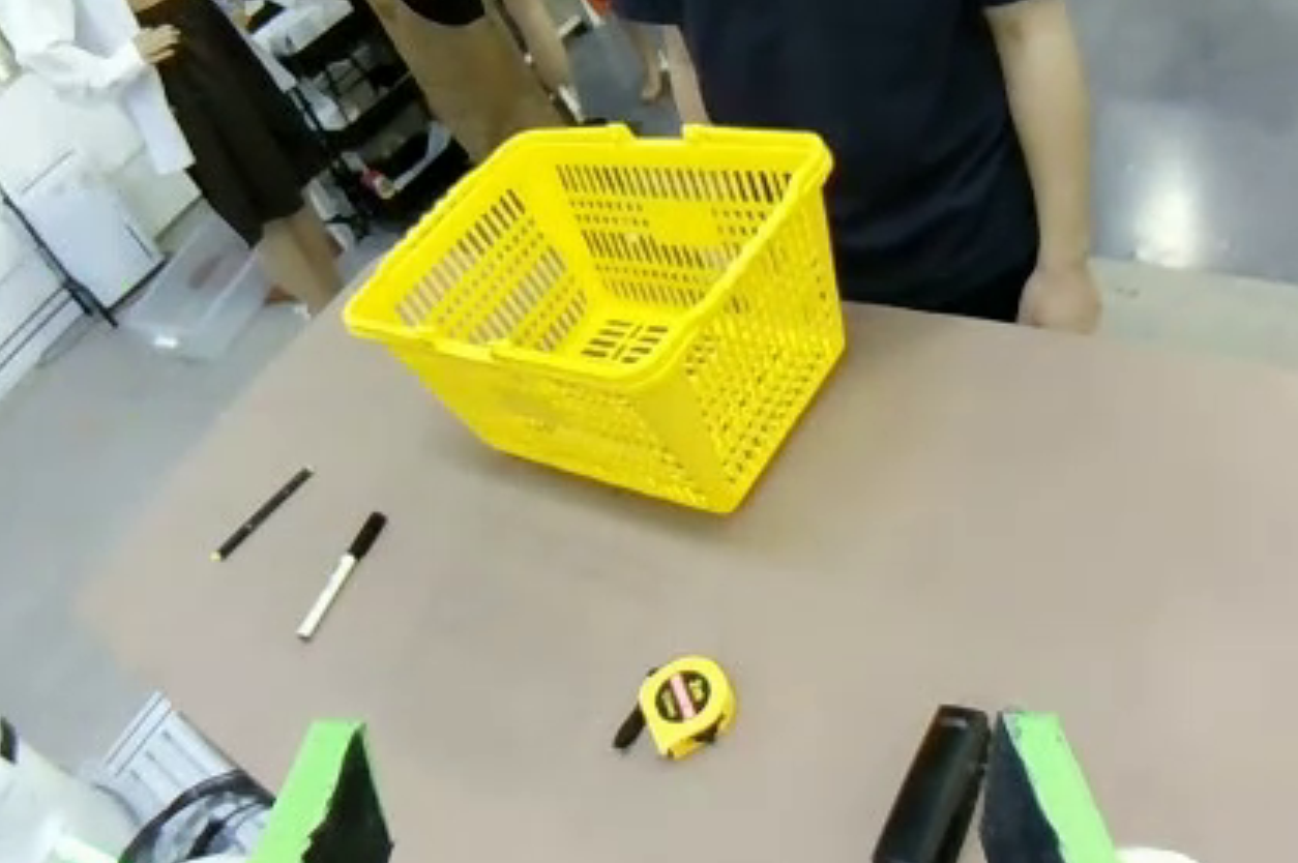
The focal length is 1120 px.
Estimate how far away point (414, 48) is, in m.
2.282
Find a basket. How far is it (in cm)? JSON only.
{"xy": [616, 302], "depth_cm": 106.1}
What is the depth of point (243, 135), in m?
2.345
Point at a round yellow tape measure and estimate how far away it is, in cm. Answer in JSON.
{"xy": [684, 706], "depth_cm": 70.5}
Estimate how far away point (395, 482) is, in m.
1.029
